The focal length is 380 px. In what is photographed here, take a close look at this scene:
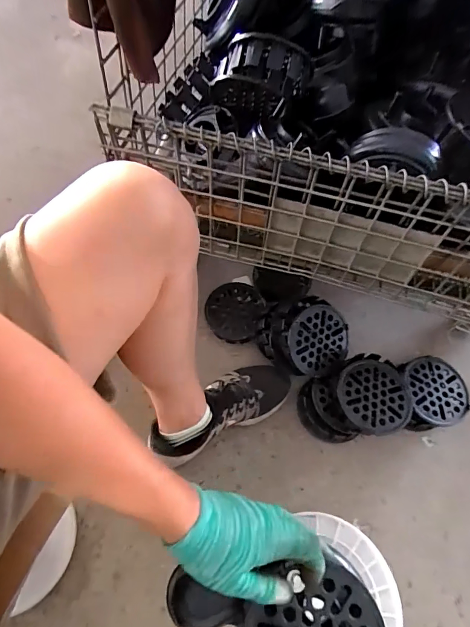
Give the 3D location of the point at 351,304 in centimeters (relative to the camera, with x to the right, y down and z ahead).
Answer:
(26.1, -2.1, 85.1)

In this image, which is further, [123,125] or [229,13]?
[229,13]

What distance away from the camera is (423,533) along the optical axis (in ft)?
2.211

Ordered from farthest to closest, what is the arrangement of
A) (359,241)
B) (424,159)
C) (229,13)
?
1. (229,13)
2. (359,241)
3. (424,159)

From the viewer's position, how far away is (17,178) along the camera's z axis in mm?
1304

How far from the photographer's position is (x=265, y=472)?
28.20 inches

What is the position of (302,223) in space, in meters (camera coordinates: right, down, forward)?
(0.105, -0.140, 0.589)

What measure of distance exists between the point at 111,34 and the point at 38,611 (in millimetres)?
855

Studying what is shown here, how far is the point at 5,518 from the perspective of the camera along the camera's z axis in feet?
1.308

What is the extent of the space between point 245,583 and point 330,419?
38.6 centimetres

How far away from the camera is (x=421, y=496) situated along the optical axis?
698 millimetres

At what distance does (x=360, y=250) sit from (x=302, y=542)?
1.383ft

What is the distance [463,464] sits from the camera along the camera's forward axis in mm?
712

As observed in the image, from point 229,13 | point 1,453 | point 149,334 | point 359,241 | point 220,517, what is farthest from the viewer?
point 229,13

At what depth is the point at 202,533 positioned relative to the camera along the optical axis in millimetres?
347

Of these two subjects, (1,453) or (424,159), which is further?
(424,159)

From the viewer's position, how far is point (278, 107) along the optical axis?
0.572 m

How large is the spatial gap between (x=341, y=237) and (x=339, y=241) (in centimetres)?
1.1

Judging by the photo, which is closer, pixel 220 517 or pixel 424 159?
pixel 220 517

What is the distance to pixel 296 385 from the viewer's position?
2.465 feet

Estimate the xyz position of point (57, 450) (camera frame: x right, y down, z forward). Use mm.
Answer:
(-133, 102, 284)

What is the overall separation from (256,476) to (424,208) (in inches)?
20.80

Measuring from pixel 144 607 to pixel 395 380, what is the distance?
57.5 cm
